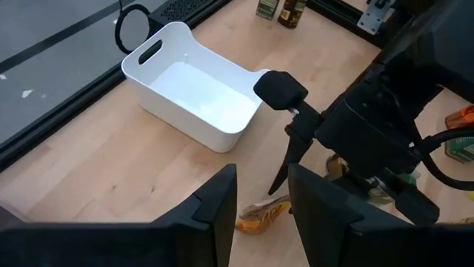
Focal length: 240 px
Question: Whether the white tray at 195,87 is to the gripper's right. (Y/N)
Answer: N.

Question: What's the forward offset of the white tray at 195,87 from the fingertips along the tool axis? In cm, please. Answer in a sentence.
Answer: Only counting the approach direction, the white tray at 195,87 is forward of the fingertip plane by 33.2 centimetres.

